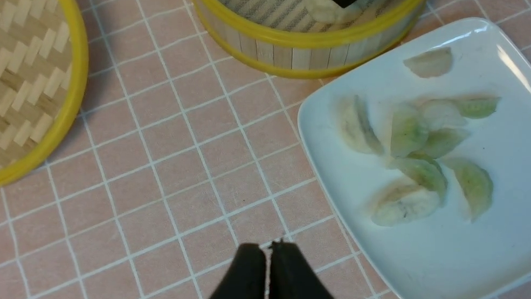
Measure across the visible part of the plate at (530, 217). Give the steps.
Physical size ≈ 24.0 cm
Opposite edges: (387, 54), (529, 276)
Size in the image = √((529 - 387)² + (276 - 54)²) = 264 px
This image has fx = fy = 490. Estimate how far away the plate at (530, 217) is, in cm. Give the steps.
Distance = focal length · physical size / size in the image = 490 · 24.0 / 264 = 44.5 cm
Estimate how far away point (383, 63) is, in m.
0.487
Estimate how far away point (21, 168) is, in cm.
46.3
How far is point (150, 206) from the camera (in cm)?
46.3
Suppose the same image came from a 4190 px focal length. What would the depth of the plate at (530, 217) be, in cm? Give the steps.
Distance = focal length · physical size / size in the image = 4190 · 24.0 / 264 = 380.9 cm
